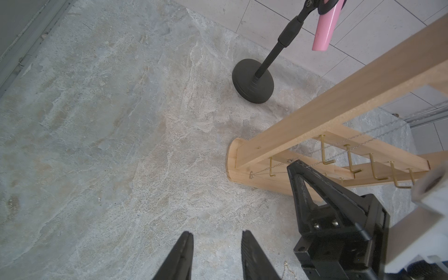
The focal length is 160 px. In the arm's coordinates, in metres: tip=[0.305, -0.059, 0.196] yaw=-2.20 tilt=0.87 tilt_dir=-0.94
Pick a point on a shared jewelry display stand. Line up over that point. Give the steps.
Shared jewelry display stand: pixel (339, 101)
Where the gripper would land: (180, 217)
Error right in the image ~ 0.132 m
Error up in the image ~ 0.113 m
Image right, in the arm's axes = (cos(yaw), sin(yaw)) = (cos(-2.20), sin(-2.20)) = (-0.589, -0.808)
Image up, in the arm's axes = (-sin(yaw), cos(yaw)) = (0.808, -0.589)
Move = error right * image right + error up * image up = 0.132 * (-0.589, -0.808) + 0.113 * (0.808, -0.589) = (0.014, -0.173) m
Goal = tip + move = (0.305, -0.059) + (0.014, -0.173) = (0.319, -0.232) m
Length of the move = sqrt(0.014**2 + (-0.173)**2) = 0.174 m
Already lined up (within 0.02 m)? 0.174 >= 0.02, so no
